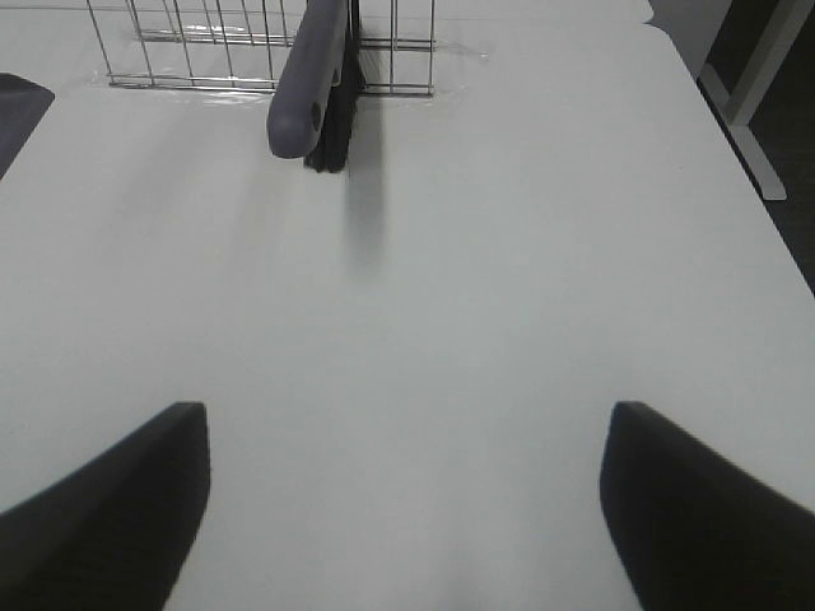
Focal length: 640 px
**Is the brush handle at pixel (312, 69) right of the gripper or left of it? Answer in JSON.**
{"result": "left"}

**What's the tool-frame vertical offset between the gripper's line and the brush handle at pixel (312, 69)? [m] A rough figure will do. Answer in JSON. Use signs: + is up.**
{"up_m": 0.05}

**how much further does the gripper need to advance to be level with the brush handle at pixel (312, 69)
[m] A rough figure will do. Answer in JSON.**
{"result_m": 0.32}

